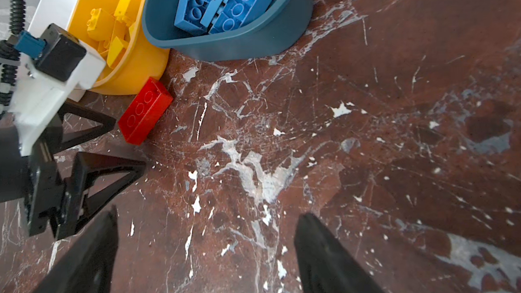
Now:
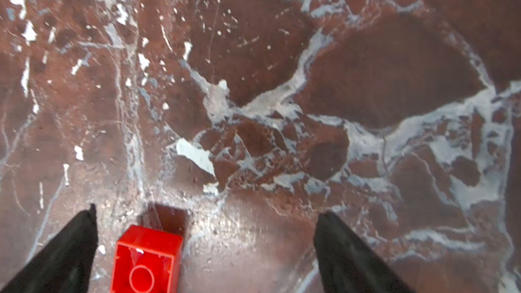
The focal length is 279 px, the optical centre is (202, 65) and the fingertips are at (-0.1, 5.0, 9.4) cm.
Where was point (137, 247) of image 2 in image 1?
out of view
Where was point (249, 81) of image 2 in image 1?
out of view
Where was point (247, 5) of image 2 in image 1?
[394, 251]
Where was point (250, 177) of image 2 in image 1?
out of view
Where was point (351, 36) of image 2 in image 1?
out of view
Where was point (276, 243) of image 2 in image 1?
out of view
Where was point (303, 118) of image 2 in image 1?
out of view
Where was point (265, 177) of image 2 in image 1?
out of view
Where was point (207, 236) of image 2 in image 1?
out of view
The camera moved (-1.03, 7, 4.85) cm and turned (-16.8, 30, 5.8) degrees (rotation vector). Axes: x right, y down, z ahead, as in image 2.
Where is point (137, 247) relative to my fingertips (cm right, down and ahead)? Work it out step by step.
Match in image 1: out of view, so can't triangulate
Estimated depth ≈ 14.1 cm
Right of the camera ≈ -3.2 cm
Down from the camera ≈ 8.6 cm
From the fingertips = (right, down, depth) - fingertips = (-3.2, 8.6, 14.1) - (-0.1, 5.0, 9.4) = (-3.1, 3.6, 4.7) cm
Between the fingers? no
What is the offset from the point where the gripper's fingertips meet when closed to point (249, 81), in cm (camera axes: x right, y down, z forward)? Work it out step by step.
Match in image 1: out of view, so can't triangulate
Estimated depth ≈ 16.1 cm
Right of the camera = (x - centre x) * depth / focal length = (249 - 202) * 16.1 / 279 = 2.7 cm
Down from the camera = (y - centre y) * depth / focal length = (81 - 65) * 16.1 / 279 = 0.9 cm
From the fingertips = (right, down, depth) - fingertips = (2.7, 0.9, 16.1) - (-0.1, 5.0, 9.4) = (2.8, -4.1, 6.7) cm
Between the fingers? no
